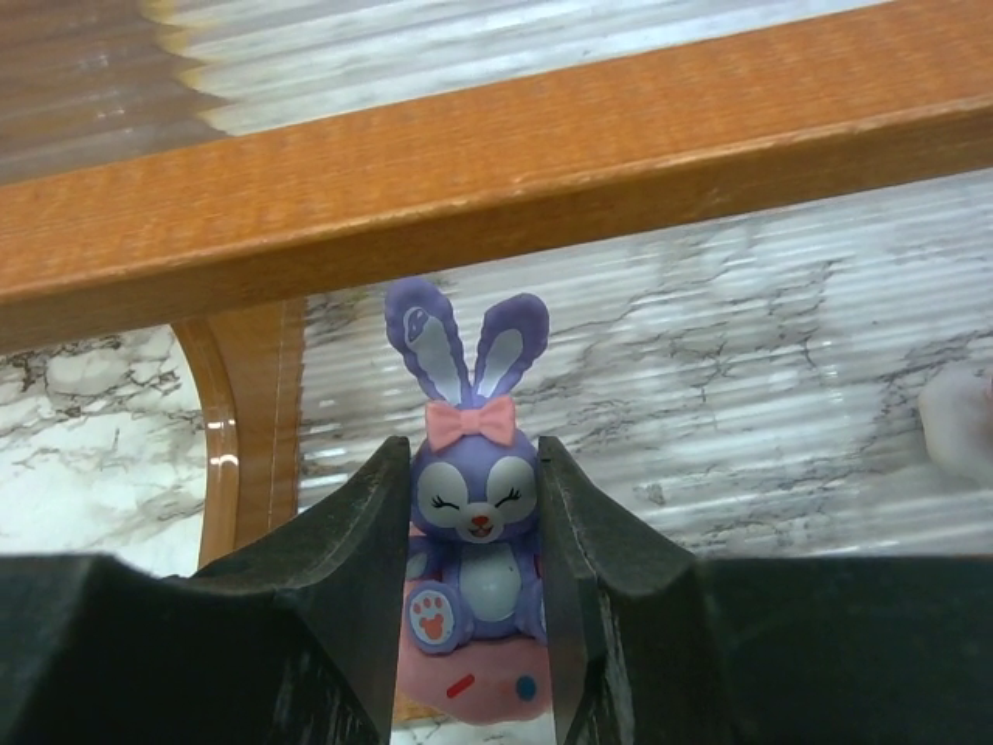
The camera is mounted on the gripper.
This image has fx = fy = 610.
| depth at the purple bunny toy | 5 inches |
